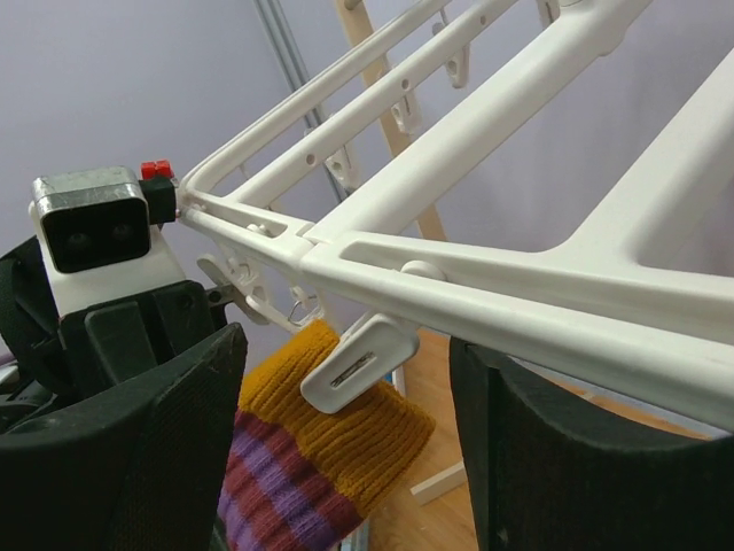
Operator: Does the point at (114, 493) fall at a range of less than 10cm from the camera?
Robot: yes
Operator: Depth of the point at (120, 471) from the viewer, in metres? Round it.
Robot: 0.07m
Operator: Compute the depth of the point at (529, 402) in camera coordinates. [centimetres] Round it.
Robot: 9cm
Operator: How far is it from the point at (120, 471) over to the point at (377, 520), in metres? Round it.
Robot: 0.62m
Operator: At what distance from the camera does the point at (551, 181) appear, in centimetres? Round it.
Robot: 59cm
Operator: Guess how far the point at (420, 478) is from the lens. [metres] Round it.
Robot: 0.66m
